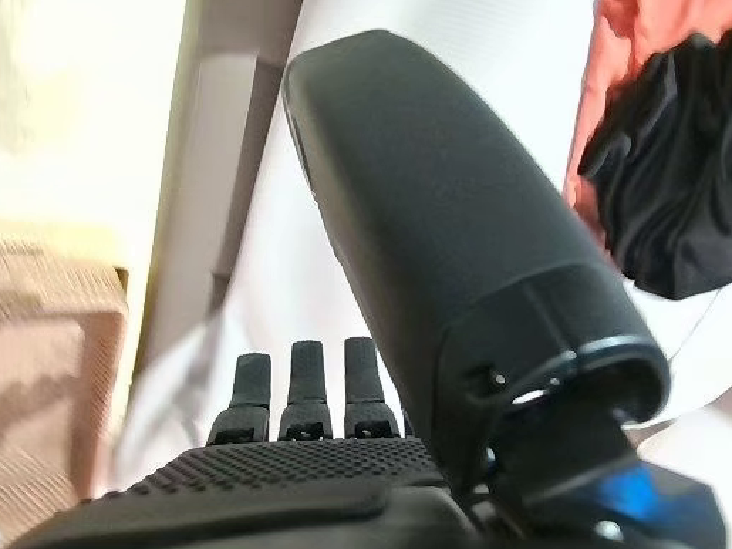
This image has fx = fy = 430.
| the spot at (562, 356) observed depth | 50 mm. |
| depth at the spot at (503, 317) | 53 mm. |
| which farther the spot at (320, 36) or the spot at (199, 528) | The spot at (320, 36). |
| depth of the spot at (604, 433) | 54 mm. |
| the spot at (506, 296) z-depth | 54 mm. |
| distance from the spot at (503, 317) to the spot at (562, 356) | 7 mm. |
| the spot at (503, 196) distance from viewpoint | 62 mm. |
